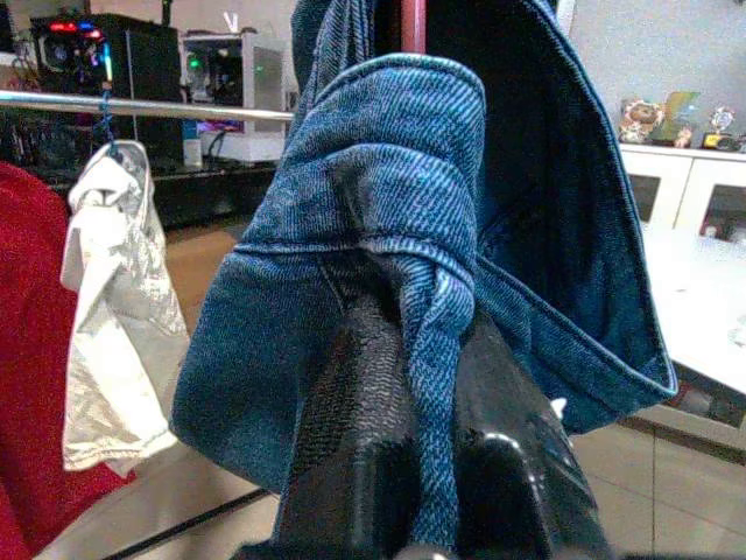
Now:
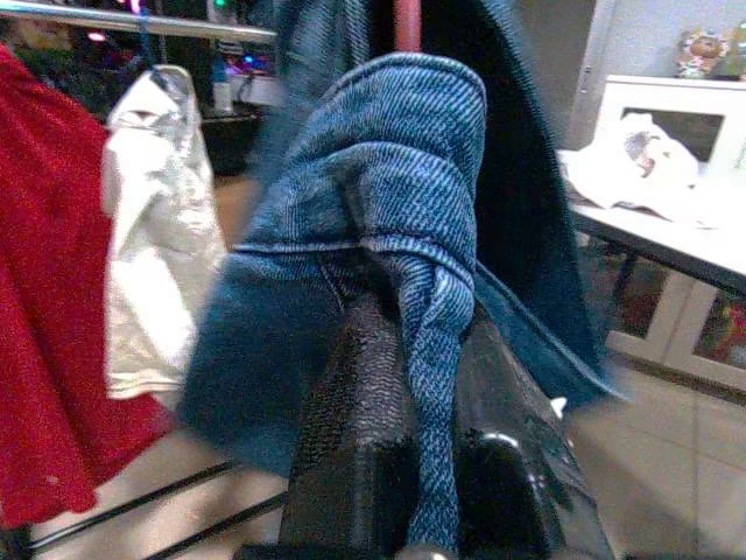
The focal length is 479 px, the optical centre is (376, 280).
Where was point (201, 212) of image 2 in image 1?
[159, 280]
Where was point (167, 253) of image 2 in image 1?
[127, 322]
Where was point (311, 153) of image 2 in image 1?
on the gripper
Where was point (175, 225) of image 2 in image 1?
[135, 294]
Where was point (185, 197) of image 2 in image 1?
[144, 267]
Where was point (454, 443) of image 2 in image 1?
on the gripper
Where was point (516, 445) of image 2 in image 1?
on the gripper
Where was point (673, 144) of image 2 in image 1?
hidden
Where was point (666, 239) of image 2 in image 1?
hidden
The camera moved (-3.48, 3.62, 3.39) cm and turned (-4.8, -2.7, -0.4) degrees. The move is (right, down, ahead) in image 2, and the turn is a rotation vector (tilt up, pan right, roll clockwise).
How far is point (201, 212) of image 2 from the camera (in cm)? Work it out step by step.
In image 1: (159, 280)
Lens distortion: small
With the camera's turn undone = (159, 280) rotated by (4.8, 2.7, 0.4) degrees = (185, 239)
Parallax in y = 239 - 212 = 27 px
Pixels from centre = 239 - 280 = -41 px
Depth = (focal length * move down - pixels from centre * move ahead) / parallax = (479 * 3.62 - (-41) * 3.39) / 27 = (1733.98 - (-138.99)) / 27 = 1872.97 / 27 = 69.4 cm
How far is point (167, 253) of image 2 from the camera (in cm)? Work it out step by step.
In image 1: (127, 322)
Lens distortion: small
With the camera's turn undone = (127, 322) rotated by (4.8, 2.7, 0.4) degrees = (156, 280)
Parallax in y = 280 - 253 = 27 px
Pixels from centre = 280 - 280 = 0 px
Depth = (focal length * move down - pixels from centre * move ahead) / parallax = (479 * 3.62 - 0 * 3.39) / 27 = (1733.98 - 0) / 27 = 1733.98 / 27 = 64.2 cm
